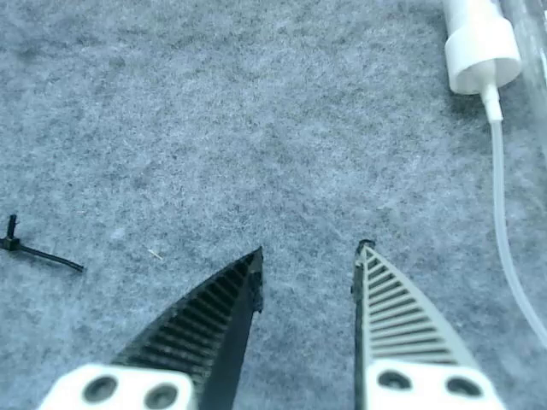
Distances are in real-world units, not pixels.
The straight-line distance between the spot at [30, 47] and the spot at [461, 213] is 18.7 cm.
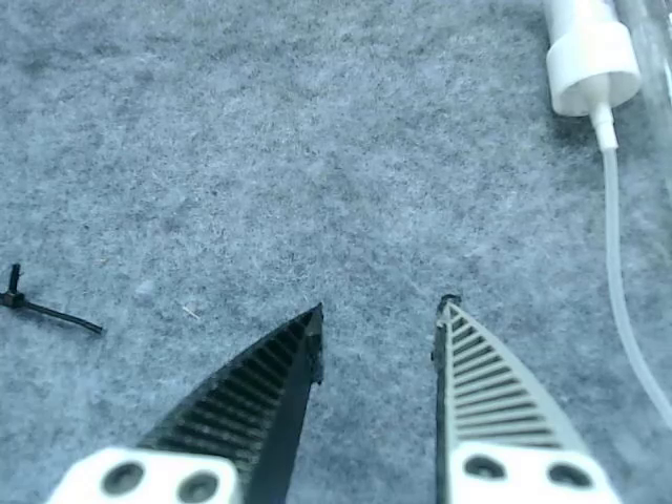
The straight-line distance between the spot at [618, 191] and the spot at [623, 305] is 3.3 cm.
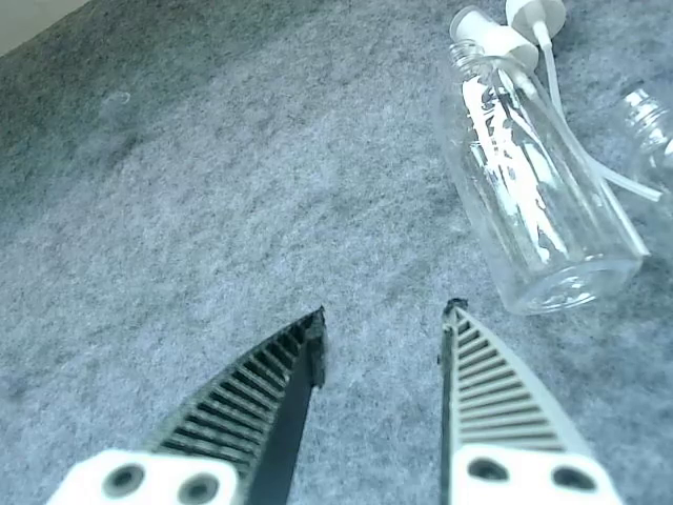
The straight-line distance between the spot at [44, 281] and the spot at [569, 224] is 24.5 cm.
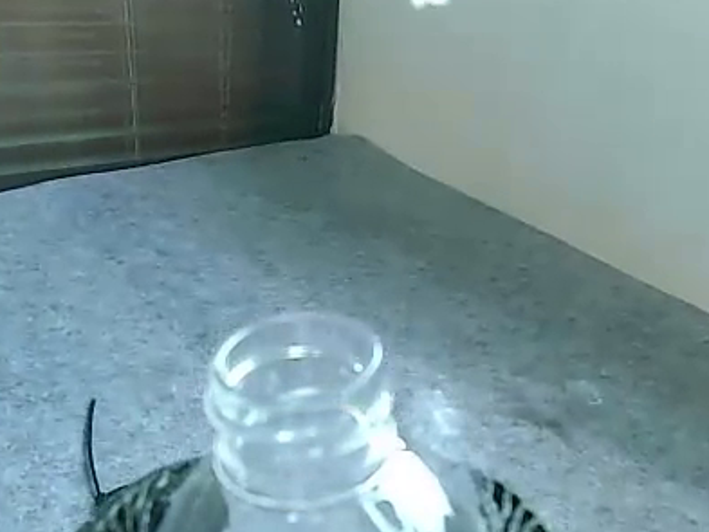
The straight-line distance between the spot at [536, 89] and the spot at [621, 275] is 15.2 cm.
